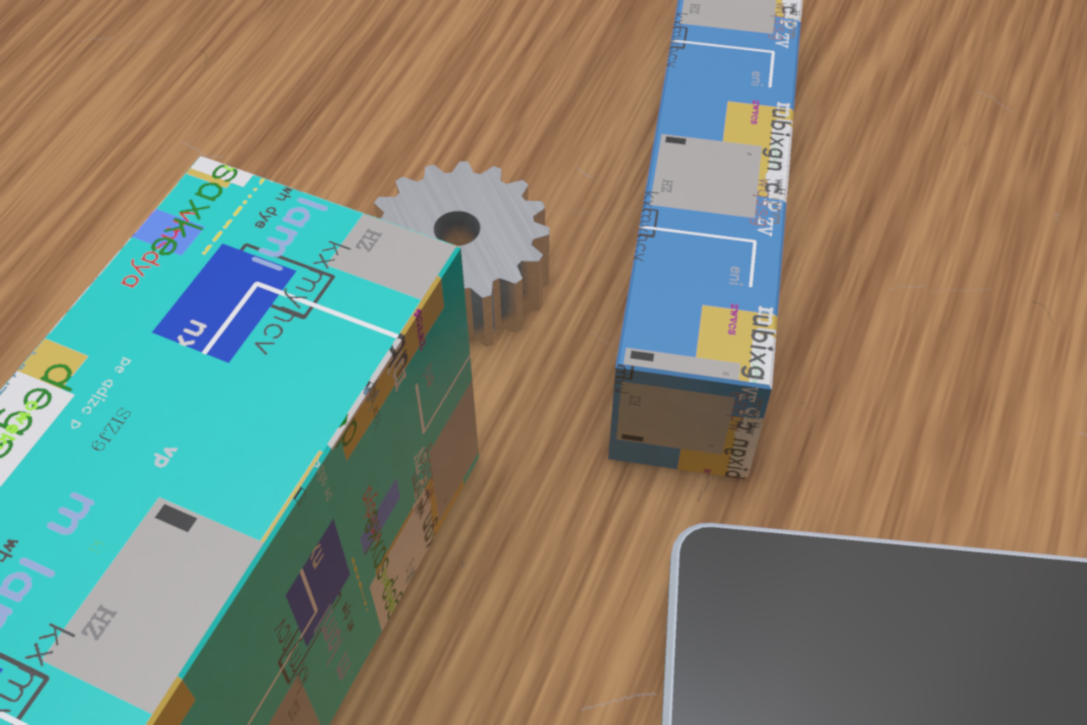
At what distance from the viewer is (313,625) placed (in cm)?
26.5

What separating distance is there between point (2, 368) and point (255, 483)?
0.17 metres

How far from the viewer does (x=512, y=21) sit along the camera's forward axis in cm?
45.2

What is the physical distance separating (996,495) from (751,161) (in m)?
0.12

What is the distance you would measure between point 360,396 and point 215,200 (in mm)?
65

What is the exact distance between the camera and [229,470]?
0.23 m

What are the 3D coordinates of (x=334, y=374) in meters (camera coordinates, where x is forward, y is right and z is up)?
(0.248, -0.043, -0.002)

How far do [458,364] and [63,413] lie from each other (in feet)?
0.30

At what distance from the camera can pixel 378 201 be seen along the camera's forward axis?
36.8 centimetres

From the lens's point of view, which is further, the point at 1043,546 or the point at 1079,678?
the point at 1043,546

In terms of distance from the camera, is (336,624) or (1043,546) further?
(1043,546)

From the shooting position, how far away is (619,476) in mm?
340

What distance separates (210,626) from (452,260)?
0.308ft

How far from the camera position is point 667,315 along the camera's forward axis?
314 mm

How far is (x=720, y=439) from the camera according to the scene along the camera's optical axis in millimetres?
324

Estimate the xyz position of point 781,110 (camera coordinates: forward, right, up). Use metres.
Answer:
(0.358, 0.070, 0.074)

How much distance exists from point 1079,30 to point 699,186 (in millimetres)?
201

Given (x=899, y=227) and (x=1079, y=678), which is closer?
(x=1079, y=678)

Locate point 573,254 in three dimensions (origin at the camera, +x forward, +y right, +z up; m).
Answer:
(0.387, 0.010, 0.034)

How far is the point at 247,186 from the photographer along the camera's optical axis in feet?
0.91

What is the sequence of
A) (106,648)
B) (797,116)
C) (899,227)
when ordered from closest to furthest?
(106,648), (899,227), (797,116)

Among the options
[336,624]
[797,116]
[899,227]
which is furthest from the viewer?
[797,116]

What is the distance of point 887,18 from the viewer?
45.3cm
